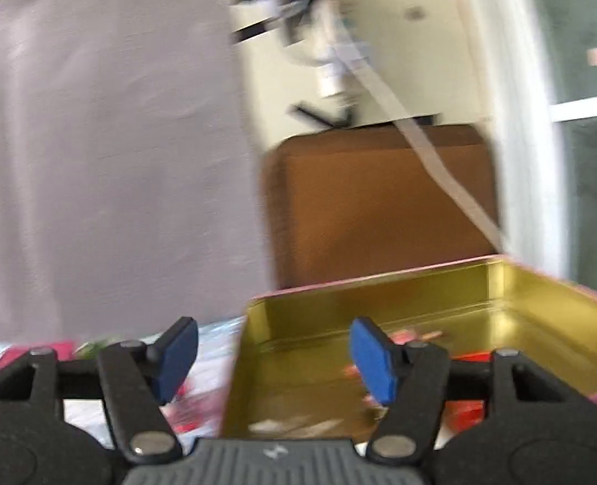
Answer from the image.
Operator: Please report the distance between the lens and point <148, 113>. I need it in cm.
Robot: Point <148, 113> sits about 50.7 cm away.
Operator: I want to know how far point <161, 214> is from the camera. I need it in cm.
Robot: Close to 53.0 cm.
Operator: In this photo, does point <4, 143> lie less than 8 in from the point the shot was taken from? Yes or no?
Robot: no
